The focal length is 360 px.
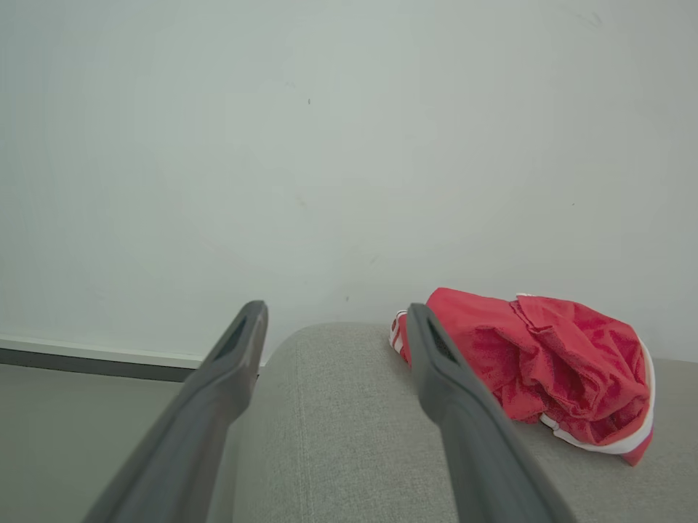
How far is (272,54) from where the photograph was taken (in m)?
0.55

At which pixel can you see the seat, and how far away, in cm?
[327,421], 31.2 cm

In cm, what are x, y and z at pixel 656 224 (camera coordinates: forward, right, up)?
(79.6, 69.2, 8.3)

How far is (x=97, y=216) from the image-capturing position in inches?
23.10

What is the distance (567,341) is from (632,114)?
2.137ft

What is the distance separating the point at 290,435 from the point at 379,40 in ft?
1.89

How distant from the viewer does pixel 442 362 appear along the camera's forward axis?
0.274 ft

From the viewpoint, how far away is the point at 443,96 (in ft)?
2.03

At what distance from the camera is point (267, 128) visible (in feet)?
1.93

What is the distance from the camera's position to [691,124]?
2.355ft

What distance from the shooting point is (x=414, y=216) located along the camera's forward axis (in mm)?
688

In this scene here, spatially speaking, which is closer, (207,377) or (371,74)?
(207,377)

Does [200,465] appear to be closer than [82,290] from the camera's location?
Yes

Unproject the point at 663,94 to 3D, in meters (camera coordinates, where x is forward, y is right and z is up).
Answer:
(0.686, 0.603, 0.321)

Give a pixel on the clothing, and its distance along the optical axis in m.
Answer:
(544, 363), 0.276 m

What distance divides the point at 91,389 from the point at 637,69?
1200 mm

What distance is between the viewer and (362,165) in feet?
2.09

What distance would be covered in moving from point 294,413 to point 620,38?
816mm

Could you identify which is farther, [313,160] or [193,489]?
[313,160]
